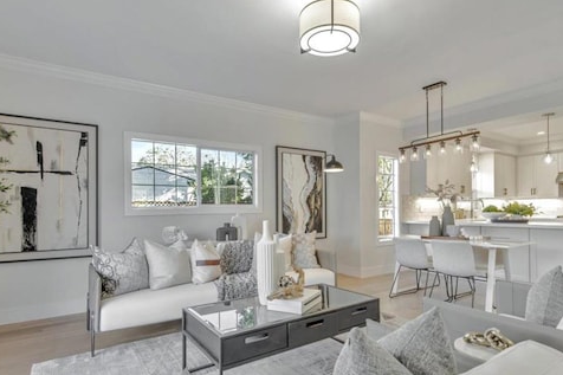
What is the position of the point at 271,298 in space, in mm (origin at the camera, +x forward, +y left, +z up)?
(2257, 66, -761)

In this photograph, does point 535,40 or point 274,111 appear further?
point 274,111

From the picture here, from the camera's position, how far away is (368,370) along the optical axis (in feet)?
2.53

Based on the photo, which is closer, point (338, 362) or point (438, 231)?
point (338, 362)

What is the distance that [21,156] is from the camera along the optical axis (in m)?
3.57

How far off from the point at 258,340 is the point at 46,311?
2900mm

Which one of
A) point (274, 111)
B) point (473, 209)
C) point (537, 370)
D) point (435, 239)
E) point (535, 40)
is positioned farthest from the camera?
point (473, 209)

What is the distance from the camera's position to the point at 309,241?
157 inches

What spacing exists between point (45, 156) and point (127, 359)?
93.2 inches

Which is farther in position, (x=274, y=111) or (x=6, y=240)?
(x=274, y=111)

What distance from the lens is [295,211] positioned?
546 centimetres

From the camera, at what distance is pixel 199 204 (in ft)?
15.1

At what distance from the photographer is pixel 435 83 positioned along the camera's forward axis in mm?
4253

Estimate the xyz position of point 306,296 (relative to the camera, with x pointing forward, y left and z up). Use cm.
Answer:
(229, -18, -76)

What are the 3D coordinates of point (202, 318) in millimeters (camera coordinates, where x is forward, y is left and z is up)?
(2112, 498, -839)

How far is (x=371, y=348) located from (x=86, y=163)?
3959mm

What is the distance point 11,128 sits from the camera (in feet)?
11.6

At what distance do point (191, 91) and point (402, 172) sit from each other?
13.2ft

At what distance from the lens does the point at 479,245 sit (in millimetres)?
3555

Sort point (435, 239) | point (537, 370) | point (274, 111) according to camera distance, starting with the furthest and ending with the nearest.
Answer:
point (274, 111) → point (435, 239) → point (537, 370)

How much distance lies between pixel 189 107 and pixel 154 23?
1.73 metres

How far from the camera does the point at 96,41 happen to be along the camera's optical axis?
326cm

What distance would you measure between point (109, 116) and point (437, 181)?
5.46m
